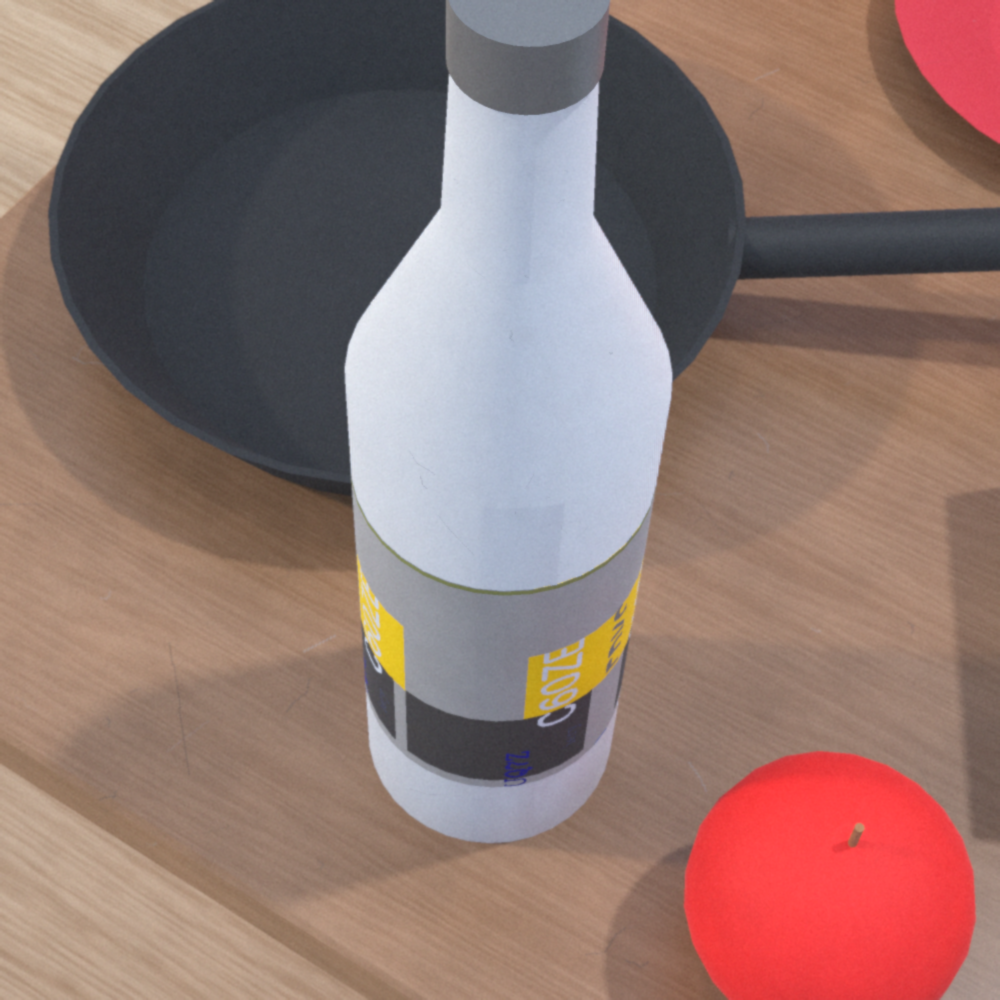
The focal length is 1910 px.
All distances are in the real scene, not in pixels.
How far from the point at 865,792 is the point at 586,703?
78 millimetres

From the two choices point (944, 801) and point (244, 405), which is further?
point (244, 405)

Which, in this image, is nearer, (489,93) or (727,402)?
(489,93)

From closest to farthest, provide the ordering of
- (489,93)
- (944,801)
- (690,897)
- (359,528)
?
(489,93) → (359,528) → (690,897) → (944,801)

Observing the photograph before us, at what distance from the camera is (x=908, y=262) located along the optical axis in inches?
25.56

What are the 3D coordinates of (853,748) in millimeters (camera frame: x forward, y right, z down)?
(600, 111, 78)

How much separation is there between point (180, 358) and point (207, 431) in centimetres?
6.1

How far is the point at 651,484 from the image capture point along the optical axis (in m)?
0.46

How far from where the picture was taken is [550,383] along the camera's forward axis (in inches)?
16.03

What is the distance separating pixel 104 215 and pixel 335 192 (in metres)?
0.09

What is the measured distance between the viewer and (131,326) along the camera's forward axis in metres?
0.66

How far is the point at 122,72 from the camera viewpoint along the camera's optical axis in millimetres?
690

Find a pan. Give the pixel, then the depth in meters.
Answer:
[333,176], 0.720 meters

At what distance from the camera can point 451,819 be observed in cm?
56.9

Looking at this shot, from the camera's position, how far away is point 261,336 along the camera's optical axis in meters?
0.68

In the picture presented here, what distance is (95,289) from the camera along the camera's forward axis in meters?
0.65

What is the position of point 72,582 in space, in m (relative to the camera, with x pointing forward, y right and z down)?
(0.625, -0.140, 0.027)

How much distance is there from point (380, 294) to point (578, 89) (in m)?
0.10
